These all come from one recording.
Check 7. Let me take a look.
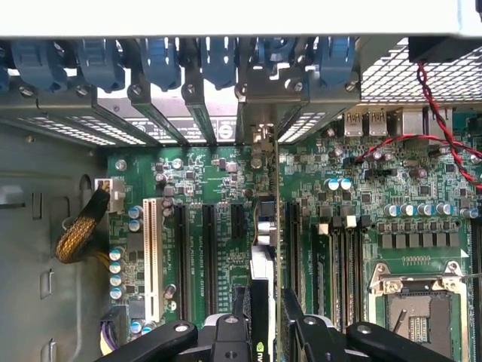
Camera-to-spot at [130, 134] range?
17.3 centimetres
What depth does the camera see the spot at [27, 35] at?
7.0 centimetres
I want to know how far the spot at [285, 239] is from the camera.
22.1 centimetres
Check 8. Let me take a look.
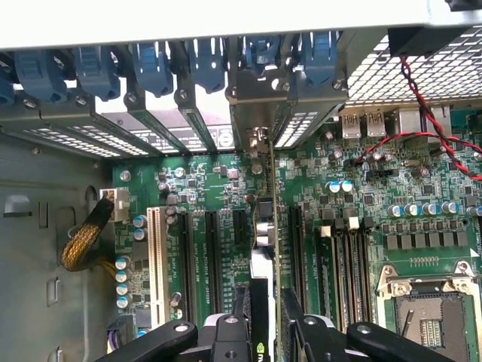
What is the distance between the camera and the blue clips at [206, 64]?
10.5 centimetres
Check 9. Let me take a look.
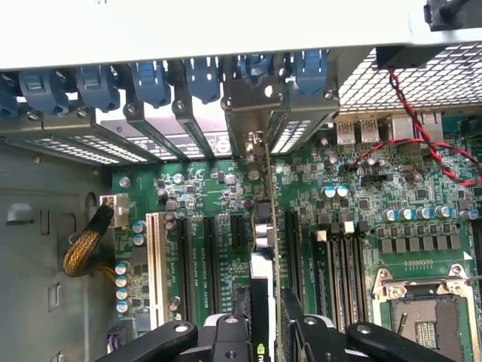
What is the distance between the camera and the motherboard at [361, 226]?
21.1 centimetres
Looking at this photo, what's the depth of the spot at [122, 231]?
22.6 centimetres
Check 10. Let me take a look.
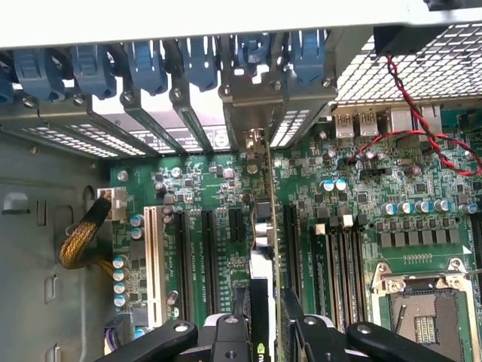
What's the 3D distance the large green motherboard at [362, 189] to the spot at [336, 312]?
9.5 centimetres
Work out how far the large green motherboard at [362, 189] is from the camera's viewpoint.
22.8 centimetres
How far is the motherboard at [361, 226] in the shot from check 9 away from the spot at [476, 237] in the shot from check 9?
9.7 centimetres
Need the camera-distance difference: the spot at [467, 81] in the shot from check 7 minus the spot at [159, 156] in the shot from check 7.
-6.5 centimetres
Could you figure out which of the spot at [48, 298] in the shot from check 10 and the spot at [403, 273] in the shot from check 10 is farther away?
The spot at [403, 273] in the shot from check 10
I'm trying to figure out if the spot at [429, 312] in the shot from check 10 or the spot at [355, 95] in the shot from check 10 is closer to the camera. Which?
The spot at [355, 95] in the shot from check 10
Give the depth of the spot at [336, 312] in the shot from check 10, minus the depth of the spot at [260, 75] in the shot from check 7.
10.7 centimetres
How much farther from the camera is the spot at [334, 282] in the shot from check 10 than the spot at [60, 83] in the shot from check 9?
10.7 centimetres
